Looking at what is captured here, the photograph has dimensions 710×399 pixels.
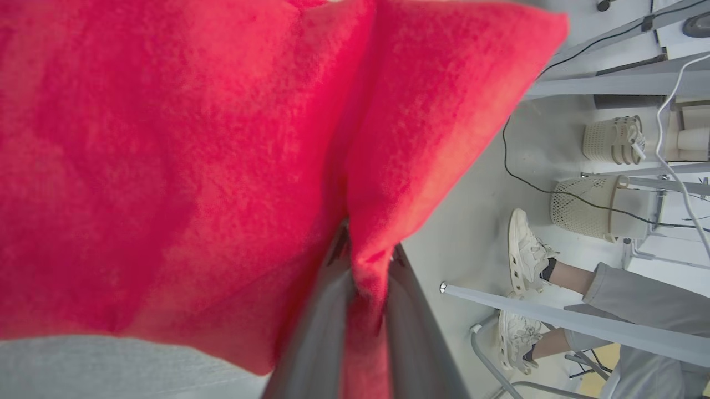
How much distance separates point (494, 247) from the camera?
949 mm

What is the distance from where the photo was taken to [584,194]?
49.11 inches
